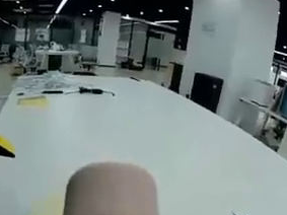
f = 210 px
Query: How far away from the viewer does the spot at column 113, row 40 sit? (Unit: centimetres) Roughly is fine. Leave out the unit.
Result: 670
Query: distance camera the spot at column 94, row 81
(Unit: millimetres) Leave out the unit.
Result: 1589
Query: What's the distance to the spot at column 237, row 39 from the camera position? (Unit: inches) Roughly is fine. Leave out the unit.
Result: 105
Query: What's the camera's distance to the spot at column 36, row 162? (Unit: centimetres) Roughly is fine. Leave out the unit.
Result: 48
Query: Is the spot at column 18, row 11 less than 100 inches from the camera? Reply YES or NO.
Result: NO
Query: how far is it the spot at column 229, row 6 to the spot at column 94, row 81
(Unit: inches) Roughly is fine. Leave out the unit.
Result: 95
